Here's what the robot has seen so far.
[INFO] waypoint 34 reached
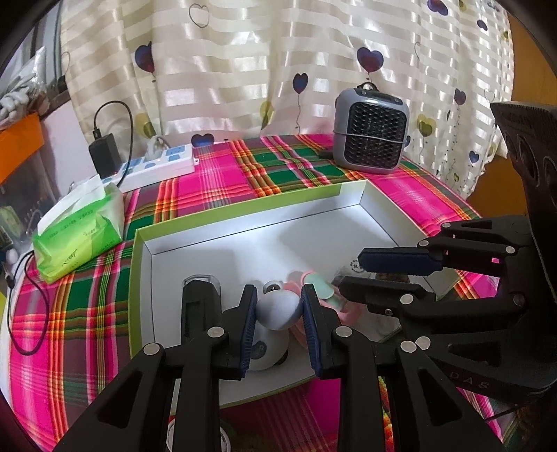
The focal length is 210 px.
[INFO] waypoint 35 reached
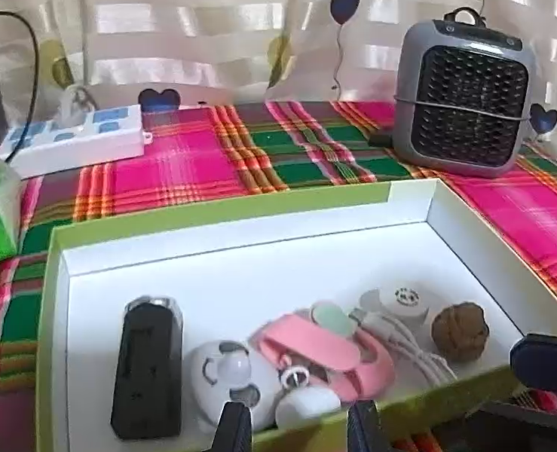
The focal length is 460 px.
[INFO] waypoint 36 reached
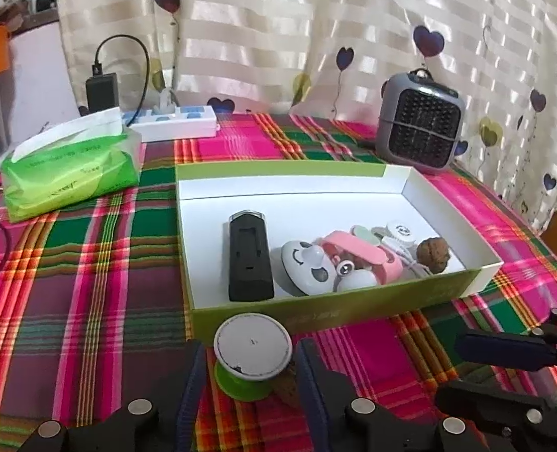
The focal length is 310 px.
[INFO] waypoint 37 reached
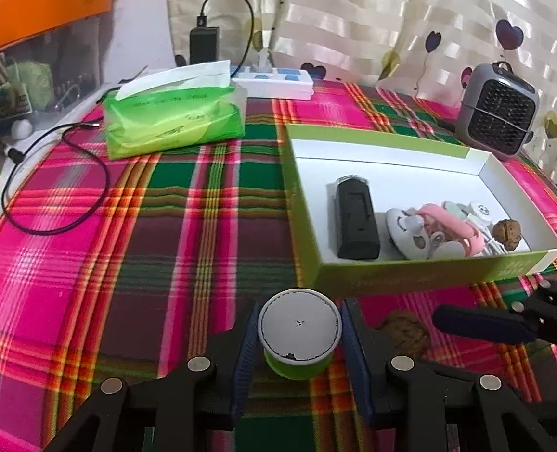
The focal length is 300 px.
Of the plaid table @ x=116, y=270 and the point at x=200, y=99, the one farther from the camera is the point at x=200, y=99.
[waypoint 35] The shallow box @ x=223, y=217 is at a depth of 10.5 inches.
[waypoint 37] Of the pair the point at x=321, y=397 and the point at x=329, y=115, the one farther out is the point at x=329, y=115.
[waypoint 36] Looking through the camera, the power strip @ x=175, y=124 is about 14.6 inches away.
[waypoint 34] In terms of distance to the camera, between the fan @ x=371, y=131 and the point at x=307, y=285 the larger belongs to the fan @ x=371, y=131.
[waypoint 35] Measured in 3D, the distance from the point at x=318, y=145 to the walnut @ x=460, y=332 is 10.1 inches.
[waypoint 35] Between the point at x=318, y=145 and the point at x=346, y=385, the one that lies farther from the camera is the point at x=318, y=145.
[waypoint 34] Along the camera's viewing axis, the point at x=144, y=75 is 9.6 inches out.
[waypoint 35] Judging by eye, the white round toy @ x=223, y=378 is 6.9 inches from the camera.
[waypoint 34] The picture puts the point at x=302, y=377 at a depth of 4.6 inches.
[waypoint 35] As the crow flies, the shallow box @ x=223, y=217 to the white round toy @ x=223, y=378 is 4.4 inches.
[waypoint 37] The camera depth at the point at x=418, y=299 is 6.8 inches.
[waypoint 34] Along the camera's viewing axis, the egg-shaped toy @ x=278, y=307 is 4.1 inches out.
